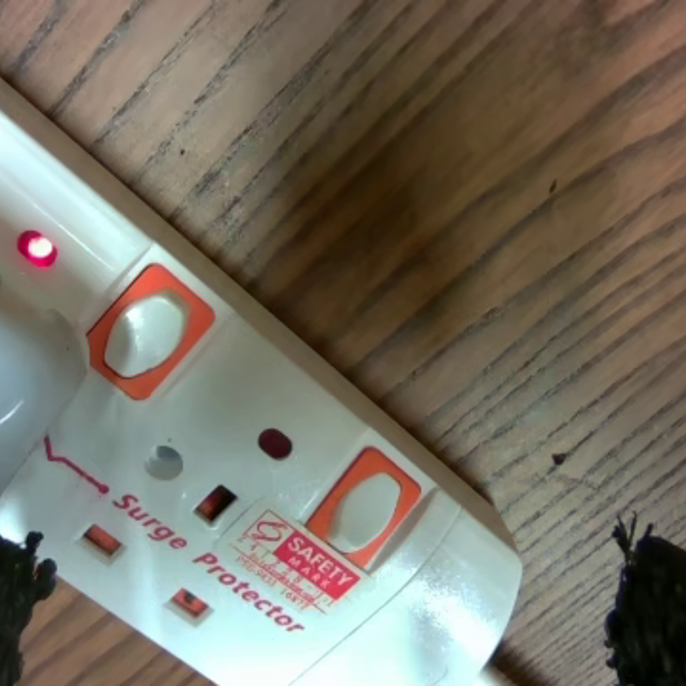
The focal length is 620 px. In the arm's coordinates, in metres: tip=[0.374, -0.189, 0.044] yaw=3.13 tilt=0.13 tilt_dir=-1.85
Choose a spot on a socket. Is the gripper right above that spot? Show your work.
Socket: at (242, 404)
Going straight down, the gripper lands at: (323, 480)
Error right in the image: about -0.015 m
Error up in the image: about 0.016 m
Image right, in the arm's axes = (cos(yaw), sin(yaw)) = (cos(3.13), sin(3.13)) = (-1.000, 0.012)
Image up, in the arm's axes = (-sin(yaw), cos(yaw)) = (-0.012, -1.000)
Move = error right * image right + error up * image up = -0.015 * (-1.000, 0.012) + 0.016 * (-0.012, -1.000) = (0.015, -0.016) m
Target = tip + move = (0.374, -0.189) + (0.015, -0.016) = (0.389, -0.205) m
Distance to move = sqrt(0.015^2 + (-0.016)^2) = 0.022 m
Lined up (within 0.02 m)? 0.022 >= 0.02, so no
